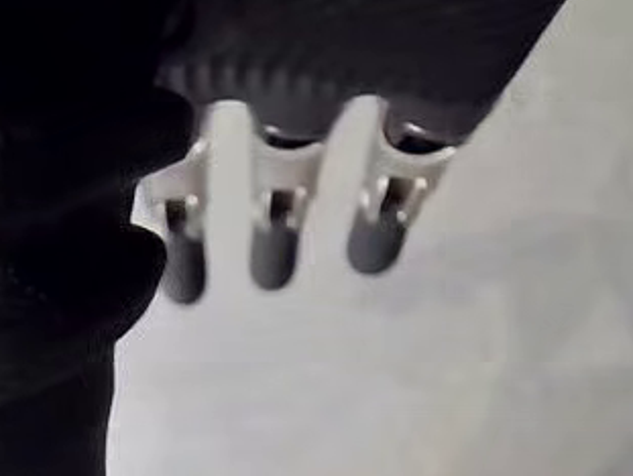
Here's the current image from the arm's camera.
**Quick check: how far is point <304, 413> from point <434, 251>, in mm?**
~112mm

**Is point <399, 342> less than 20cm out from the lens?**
No

